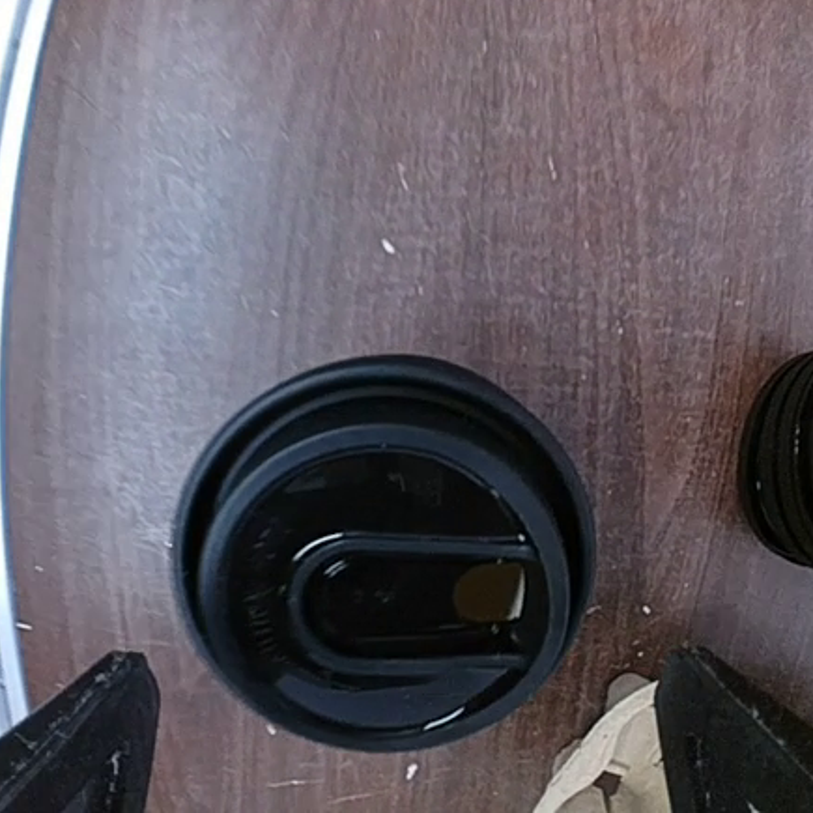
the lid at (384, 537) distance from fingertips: 29 mm.
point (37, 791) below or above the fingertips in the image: Below.
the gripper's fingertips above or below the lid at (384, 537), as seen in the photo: Below.
